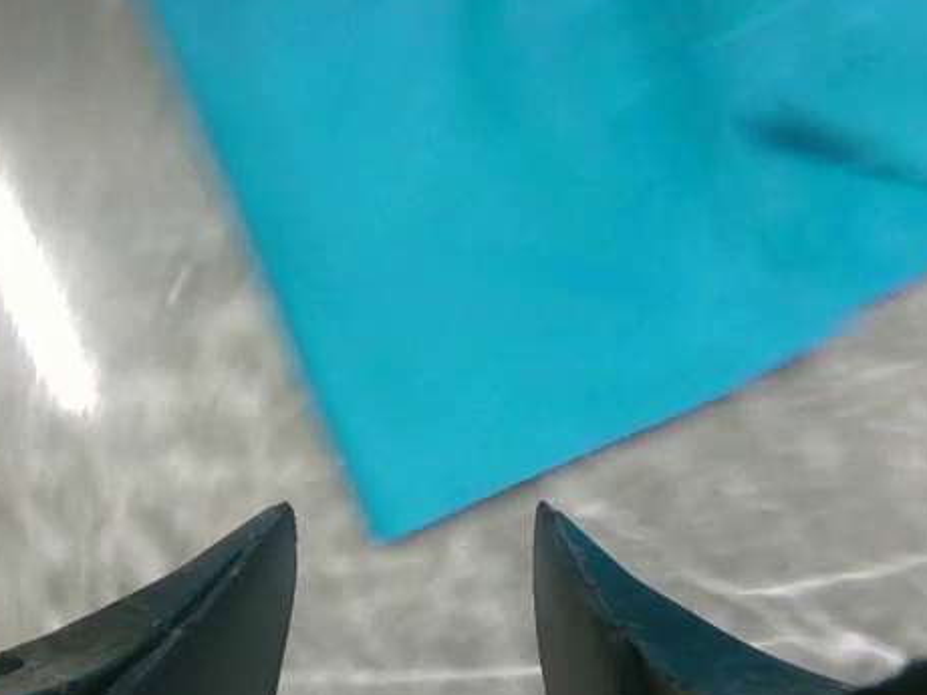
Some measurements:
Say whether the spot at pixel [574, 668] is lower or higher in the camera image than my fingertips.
lower

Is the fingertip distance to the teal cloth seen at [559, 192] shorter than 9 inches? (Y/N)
Y

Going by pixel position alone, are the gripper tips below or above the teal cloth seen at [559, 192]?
below

